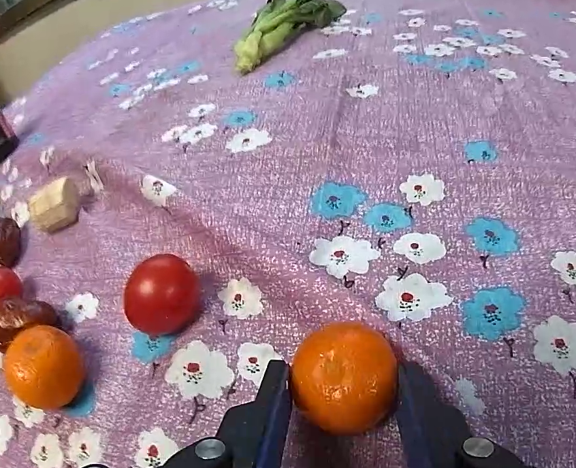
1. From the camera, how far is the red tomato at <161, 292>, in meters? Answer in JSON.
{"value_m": 0.144}
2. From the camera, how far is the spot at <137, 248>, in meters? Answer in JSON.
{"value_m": 0.195}
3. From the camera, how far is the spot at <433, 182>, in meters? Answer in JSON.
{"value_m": 0.181}
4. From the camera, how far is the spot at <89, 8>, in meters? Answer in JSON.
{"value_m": 1.252}
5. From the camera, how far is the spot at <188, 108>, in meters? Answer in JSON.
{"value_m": 0.293}
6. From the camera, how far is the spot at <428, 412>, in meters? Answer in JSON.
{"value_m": 0.085}
